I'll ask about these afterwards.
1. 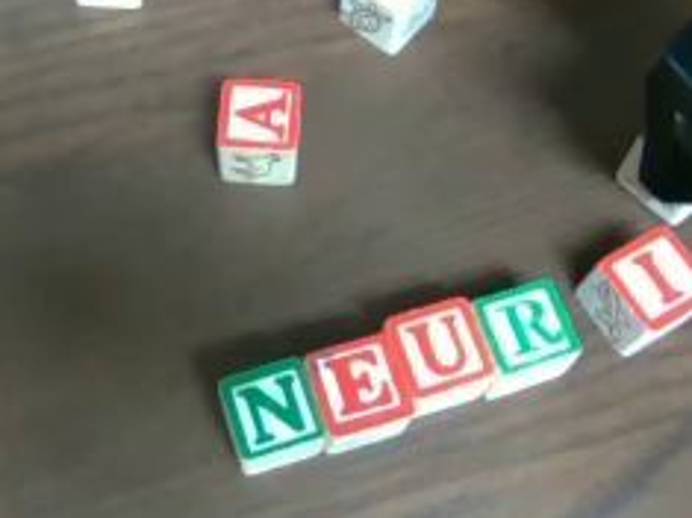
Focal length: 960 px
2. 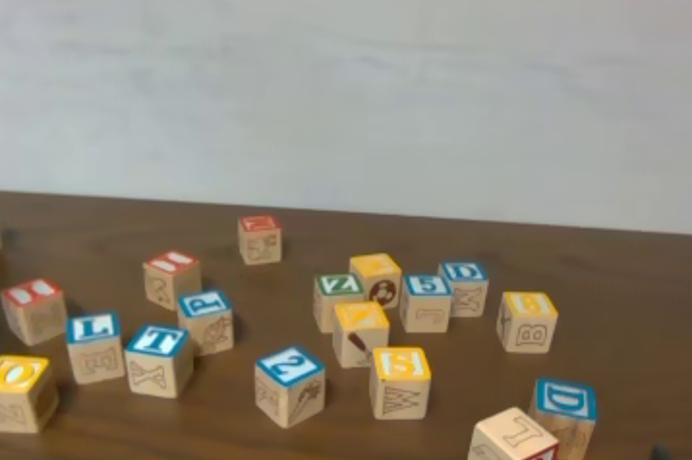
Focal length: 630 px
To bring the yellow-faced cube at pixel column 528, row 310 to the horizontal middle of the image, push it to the left.
